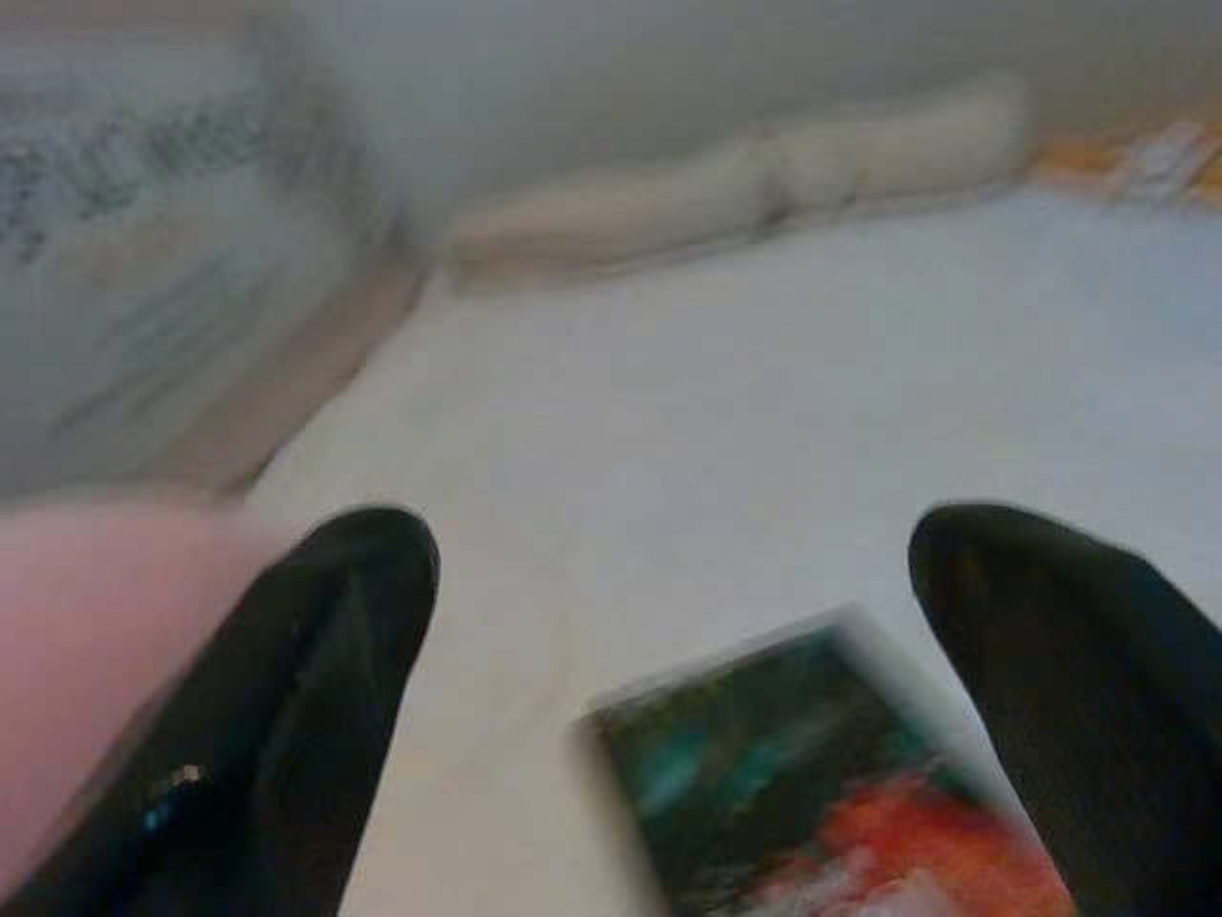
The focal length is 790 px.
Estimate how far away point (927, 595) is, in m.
0.101
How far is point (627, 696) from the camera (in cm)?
40.3
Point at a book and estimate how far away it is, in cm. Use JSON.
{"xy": [787, 788], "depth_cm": 33.0}
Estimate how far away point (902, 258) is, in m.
0.933
